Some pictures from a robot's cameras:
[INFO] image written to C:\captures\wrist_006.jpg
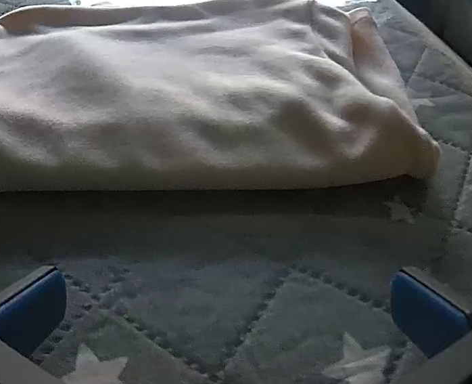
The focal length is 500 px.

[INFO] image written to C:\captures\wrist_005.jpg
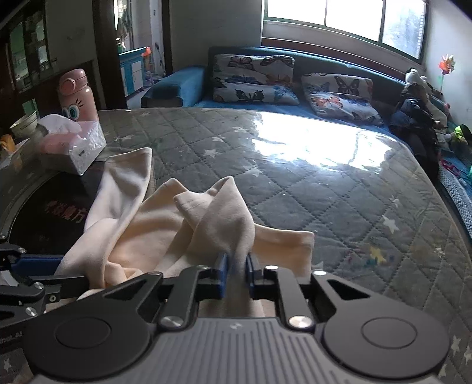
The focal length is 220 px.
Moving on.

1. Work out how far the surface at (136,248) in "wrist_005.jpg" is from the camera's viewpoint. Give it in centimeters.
19.6
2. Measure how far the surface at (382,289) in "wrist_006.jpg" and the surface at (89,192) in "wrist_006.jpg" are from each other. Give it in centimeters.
13.1
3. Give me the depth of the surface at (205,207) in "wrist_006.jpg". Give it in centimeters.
21.3
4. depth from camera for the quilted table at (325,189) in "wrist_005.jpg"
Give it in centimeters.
26.9
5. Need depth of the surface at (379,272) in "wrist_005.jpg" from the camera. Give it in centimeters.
18.2
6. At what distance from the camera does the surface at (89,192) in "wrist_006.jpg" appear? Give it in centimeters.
21.9
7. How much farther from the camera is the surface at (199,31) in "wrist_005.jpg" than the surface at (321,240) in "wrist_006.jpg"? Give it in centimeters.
119.4
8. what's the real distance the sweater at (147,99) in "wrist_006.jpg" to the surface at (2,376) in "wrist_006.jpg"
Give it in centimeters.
17.7
